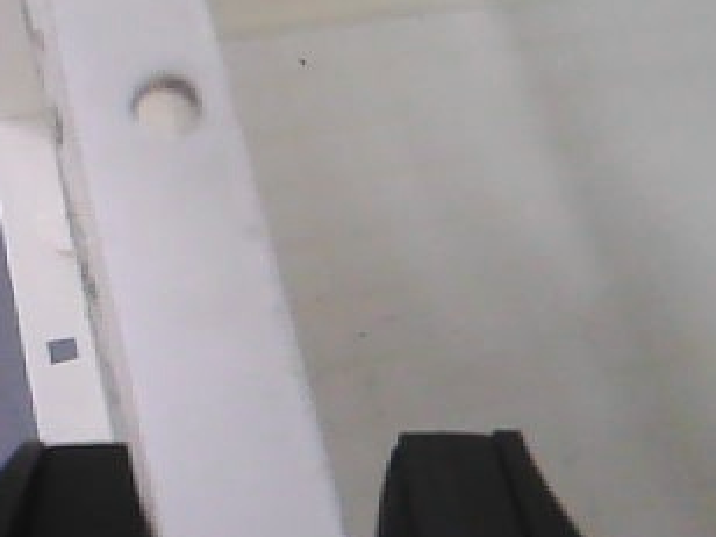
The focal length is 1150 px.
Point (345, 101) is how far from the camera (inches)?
15 inches or so.

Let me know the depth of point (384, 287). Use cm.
It's about 36 centimetres away.

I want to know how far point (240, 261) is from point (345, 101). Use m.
Somewhere around 0.27 metres.

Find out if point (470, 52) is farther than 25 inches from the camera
No.

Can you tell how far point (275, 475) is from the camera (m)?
About 0.10 metres.

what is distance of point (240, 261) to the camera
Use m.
That's 0.10 metres.

